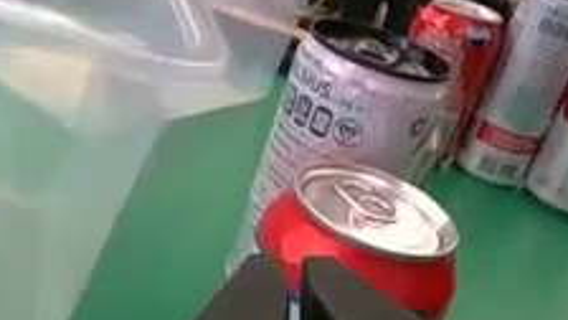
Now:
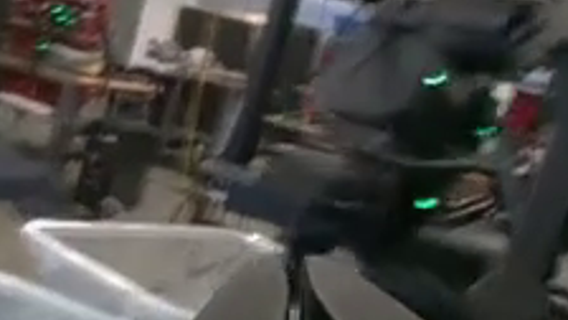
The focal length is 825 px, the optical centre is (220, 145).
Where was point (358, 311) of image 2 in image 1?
on the gripper
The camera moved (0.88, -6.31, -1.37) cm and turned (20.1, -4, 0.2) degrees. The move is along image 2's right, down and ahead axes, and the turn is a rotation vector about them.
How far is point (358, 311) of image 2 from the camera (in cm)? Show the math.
In image 1: it moves with the camera, so can't triangulate
Estimated depth: about 8.6 cm
